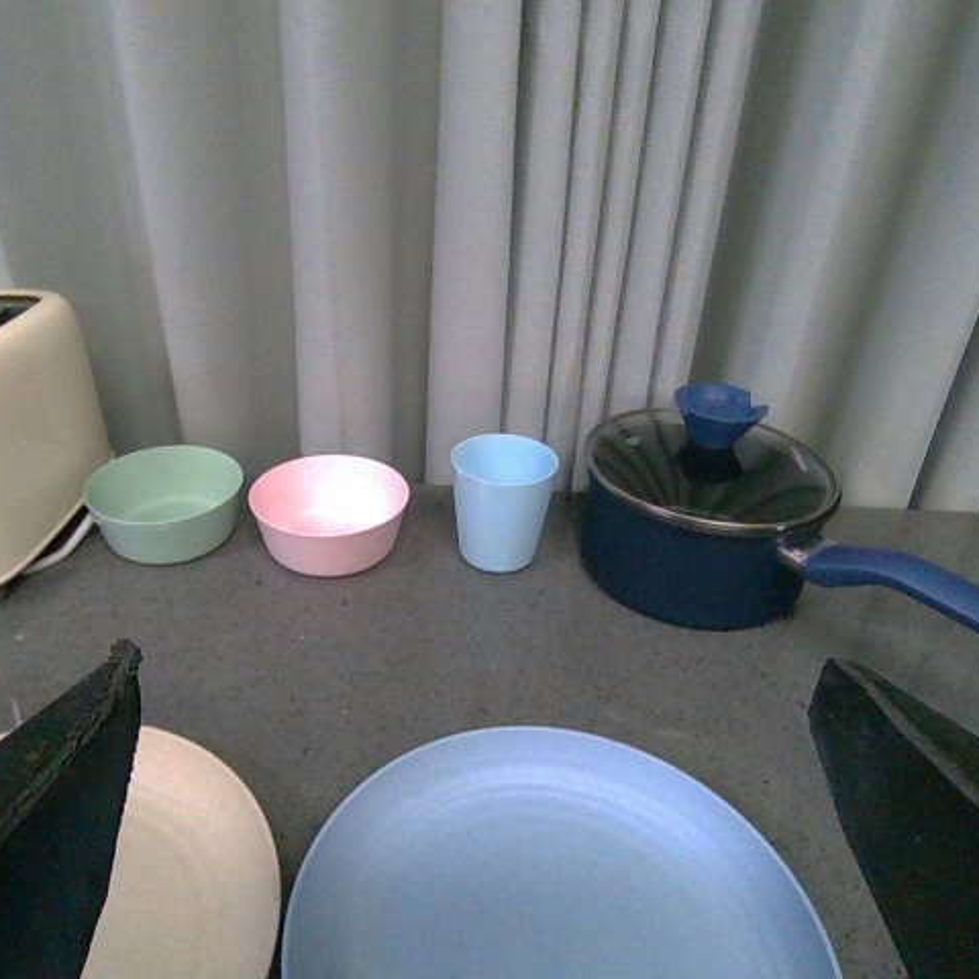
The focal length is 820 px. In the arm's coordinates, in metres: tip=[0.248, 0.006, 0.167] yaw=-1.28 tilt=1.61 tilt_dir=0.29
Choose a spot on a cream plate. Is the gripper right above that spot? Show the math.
Cream plate: pixel (190, 912)
Going straight down, the gripper lands: below the picture
Offset right in the picture: about -0.108 m
Offset up in the picture: about 0.151 m
Picture right, in the arm's axes = (cos(yaw), sin(yaw)) = (cos(-1.28), sin(-1.28)) = (0.287, -0.958)
Picture up, in the arm's axes = (-sin(yaw), cos(yaw)) = (0.958, 0.287)
Move = offset right * picture right + offset up * picture up = -0.108 * (0.287, -0.958) + 0.151 * (0.958, 0.287) = (0.114, 0.147) m
Target = tip + move = (0.248, 0.006) + (0.114, 0.147) = (0.362, 0.153) m
Distance to move = sqrt(0.114^2 + 0.147^2) = 0.186 m
Lined up (within 0.02 m)? 0.186 >= 0.02, so no
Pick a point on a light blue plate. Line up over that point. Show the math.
Light blue plate: pixel (508, 851)
Going straight down, the gripper lands: below the picture
Offset right in the picture: about 0.035 m
Offset up in the picture: about 0.185 m
Picture right, in the arm's axes = (cos(yaw), sin(yaw)) = (cos(-1.28), sin(-1.28)) = (0.287, -0.958)
Picture up, in the arm's axes = (-sin(yaw), cos(yaw)) = (0.958, 0.287)
Move = offset right * picture right + offset up * picture up = 0.035 * (0.287, -0.958) + 0.185 * (0.958, 0.287) = (0.187, 0.020) m
Target = tip + move = (0.248, 0.006) + (0.187, 0.020) = (0.435, 0.026) m
Distance to move = sqrt(0.187^2 + 0.020^2) = 0.188 m
Lined up to begin with (within 0.02 m)? 0.188 >= 0.02, so no
